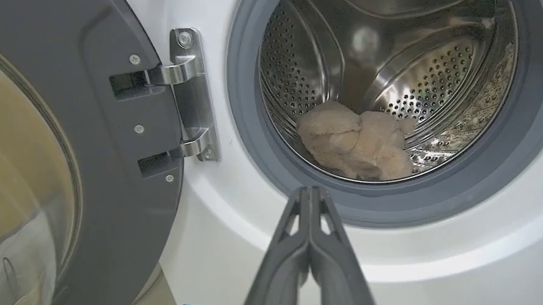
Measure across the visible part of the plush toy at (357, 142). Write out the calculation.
Physical size ~ 20.3 cm
Edges: (297, 129), (406, 154)
Size in pixels = sqrt((406 - 297)**2 + (154 - 129)**2) = 112 px
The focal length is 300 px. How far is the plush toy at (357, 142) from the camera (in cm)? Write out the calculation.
Distance from the camera = focal length * physical size / size in pixels = 300 * 20.3 / 112 = 54.4 cm
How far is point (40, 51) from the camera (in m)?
0.20
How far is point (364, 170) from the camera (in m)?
0.58
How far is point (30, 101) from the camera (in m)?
0.20
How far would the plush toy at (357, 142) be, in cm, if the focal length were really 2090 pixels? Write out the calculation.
Distance from the camera = focal length * physical size / size in pixels = 2090 * 20.3 / 112 = 378.8 cm
